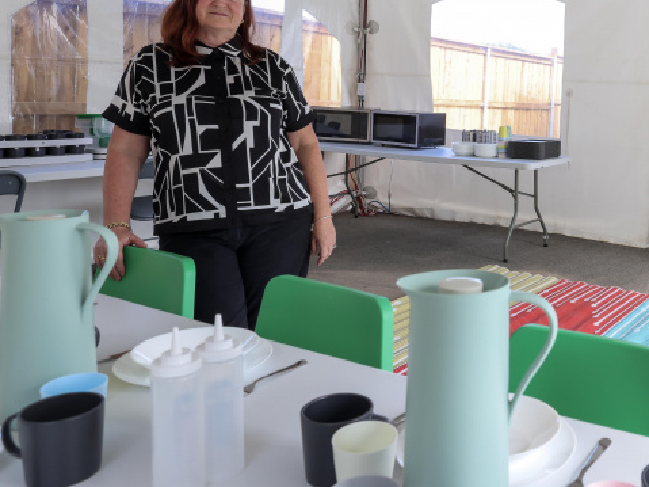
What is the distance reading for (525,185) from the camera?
5718 millimetres

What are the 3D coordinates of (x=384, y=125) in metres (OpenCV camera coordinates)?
(0.43, -0.82, 5.17)

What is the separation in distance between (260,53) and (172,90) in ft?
0.85

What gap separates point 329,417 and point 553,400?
51 centimetres

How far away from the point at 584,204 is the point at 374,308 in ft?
14.2

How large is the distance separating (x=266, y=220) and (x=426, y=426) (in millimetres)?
1398

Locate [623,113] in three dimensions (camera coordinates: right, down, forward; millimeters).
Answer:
(2195, -957, 5123)

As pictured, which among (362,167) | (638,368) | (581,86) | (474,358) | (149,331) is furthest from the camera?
(362,167)

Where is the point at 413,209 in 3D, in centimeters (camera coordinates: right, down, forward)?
(80, -30, 649)

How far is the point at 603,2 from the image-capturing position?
16.7ft

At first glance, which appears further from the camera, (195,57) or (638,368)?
(195,57)

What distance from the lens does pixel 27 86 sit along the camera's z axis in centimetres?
455

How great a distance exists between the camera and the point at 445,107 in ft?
20.3

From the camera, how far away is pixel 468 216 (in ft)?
20.2

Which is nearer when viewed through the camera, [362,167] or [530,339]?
[530,339]

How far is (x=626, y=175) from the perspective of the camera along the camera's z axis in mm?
5171

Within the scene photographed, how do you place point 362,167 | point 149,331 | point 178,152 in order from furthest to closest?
point 362,167 → point 178,152 → point 149,331

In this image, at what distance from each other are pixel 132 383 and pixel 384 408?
16.2 inches

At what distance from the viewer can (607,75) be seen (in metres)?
5.16

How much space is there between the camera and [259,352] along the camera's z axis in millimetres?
1343

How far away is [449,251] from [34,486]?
4.31 metres

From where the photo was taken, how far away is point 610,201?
5.29 m

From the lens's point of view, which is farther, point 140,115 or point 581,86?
point 581,86
